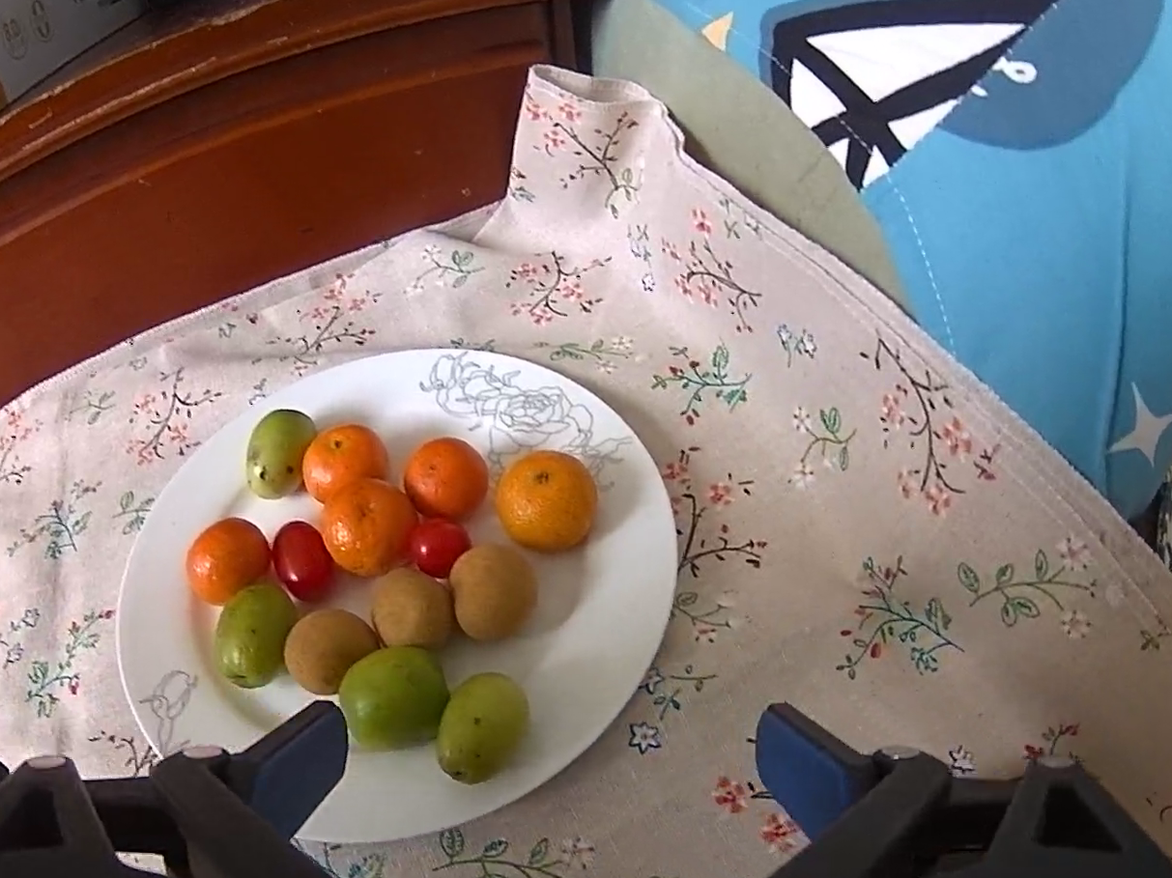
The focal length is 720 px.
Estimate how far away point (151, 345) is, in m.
0.34
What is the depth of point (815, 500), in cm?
25.1
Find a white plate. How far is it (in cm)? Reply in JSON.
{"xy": [585, 654], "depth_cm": 21.9}
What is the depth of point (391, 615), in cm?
21.3
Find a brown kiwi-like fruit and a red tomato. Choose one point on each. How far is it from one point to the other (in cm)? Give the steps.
Brown kiwi-like fruit: pixel (327, 641), depth ≈ 20.8 cm
Red tomato: pixel (440, 541), depth ≈ 22.9 cm
Difference in the image plane ≈ 4.4 cm
Depth difference = 22.9 − 20.8 = 2.1 cm
Distance = √(difference in the image plane² + depth difference²) = √(4.4² + 2.1²) = 4.9 cm
